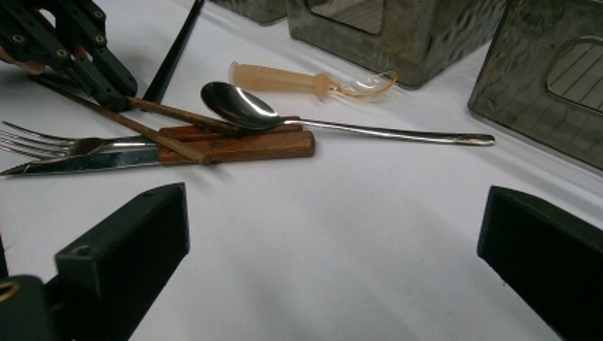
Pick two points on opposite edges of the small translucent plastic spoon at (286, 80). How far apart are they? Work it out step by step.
Actual size ~ 12.5 cm
Opposite edges: (229, 77), (391, 86)
Size in the image = sqrt((391 - 229)**2 + (86 - 77)**2) = 162 px
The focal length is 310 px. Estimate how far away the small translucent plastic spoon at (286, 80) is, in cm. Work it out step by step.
Depth = focal length * actual size / size in the image = 310 * 12.5 / 162 = 23.9 cm
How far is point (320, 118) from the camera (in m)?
0.22
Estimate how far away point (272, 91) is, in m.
0.24
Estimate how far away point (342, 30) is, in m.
0.25
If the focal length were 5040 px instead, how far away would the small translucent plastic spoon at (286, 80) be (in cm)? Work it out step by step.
Depth = focal length * actual size / size in the image = 5040 * 12.5 / 162 = 388.9 cm
